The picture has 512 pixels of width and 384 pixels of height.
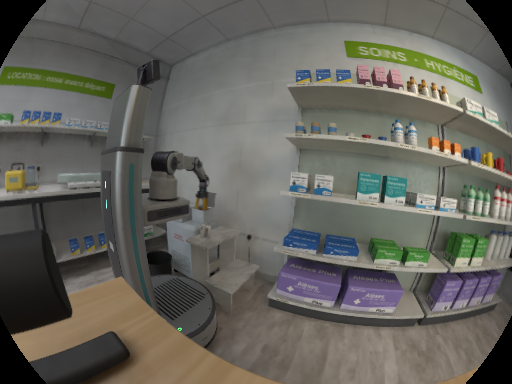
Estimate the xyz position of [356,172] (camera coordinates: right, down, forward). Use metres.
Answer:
(0.714, -0.139, 1.068)

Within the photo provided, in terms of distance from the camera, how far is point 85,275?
0.847 metres

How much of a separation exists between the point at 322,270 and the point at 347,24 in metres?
2.202

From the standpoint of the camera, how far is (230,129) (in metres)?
1.506

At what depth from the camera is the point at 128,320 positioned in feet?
0.482

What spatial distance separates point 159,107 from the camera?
1.938 m

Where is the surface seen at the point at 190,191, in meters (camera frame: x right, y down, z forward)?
(-0.713, -0.005, 1.772)

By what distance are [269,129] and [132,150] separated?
1.113 m

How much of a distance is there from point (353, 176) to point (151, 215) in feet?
4.003

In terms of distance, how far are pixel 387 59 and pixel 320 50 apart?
610 millimetres

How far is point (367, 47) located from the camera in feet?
2.878

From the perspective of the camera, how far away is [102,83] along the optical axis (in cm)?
109.0

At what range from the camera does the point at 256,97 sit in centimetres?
137.2

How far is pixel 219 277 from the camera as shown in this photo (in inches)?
41.00

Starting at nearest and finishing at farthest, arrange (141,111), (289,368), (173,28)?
(141,111) < (289,368) < (173,28)

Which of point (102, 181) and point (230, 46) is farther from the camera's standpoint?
point (230, 46)

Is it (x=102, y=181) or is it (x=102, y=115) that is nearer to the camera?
(x=102, y=181)

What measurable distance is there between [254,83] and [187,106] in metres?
0.887

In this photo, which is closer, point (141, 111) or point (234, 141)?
point (141, 111)

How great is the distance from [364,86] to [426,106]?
0.472m

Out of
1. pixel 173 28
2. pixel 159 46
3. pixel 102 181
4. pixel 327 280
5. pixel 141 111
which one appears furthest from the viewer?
pixel 159 46

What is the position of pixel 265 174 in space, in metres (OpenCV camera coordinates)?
(0.077, -0.142, 1.386)

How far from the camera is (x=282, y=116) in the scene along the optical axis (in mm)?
1288
